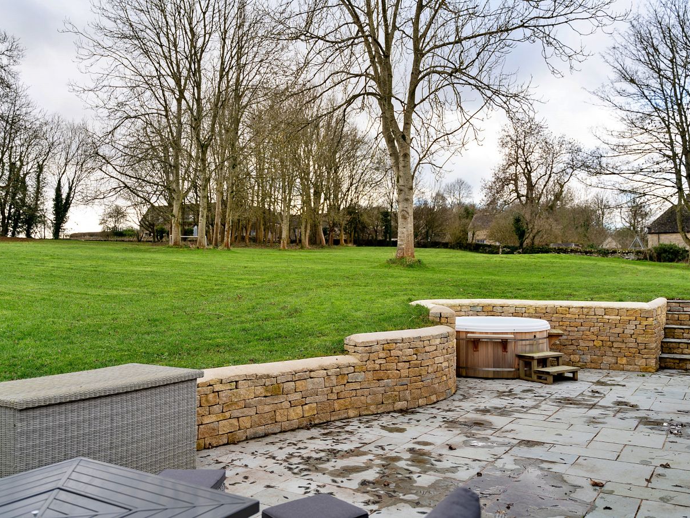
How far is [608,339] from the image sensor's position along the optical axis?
31.3 ft

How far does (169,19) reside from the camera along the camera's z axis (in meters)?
21.2

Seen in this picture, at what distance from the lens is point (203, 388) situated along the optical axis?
4913mm

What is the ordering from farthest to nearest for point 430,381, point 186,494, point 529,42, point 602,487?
point 529,42 > point 430,381 > point 602,487 > point 186,494

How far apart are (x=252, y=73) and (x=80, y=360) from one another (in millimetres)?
19597

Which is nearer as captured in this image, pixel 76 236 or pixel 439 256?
pixel 439 256

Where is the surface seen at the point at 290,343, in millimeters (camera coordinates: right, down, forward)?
(-749, 1159, 7105)

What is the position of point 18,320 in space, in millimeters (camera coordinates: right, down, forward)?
(-4520, 847, 7191)

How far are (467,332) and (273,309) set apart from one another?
130 inches

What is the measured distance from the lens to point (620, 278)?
15501 mm

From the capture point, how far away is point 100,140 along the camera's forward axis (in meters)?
19.4

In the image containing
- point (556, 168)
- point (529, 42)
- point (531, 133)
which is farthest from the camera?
point (556, 168)

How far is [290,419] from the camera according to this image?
18.4ft

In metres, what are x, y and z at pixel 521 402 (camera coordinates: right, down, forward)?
(2.35, 1.91, 6.94)

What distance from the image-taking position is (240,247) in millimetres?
29931

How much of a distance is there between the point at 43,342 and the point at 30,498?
17.1ft

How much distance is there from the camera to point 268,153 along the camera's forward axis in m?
24.9

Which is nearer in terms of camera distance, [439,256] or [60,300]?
[60,300]

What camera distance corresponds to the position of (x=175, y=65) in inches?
849

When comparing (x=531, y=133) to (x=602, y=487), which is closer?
(x=602, y=487)

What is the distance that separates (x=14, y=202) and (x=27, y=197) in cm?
668

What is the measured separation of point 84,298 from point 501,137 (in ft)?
104

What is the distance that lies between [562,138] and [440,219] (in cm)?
1463
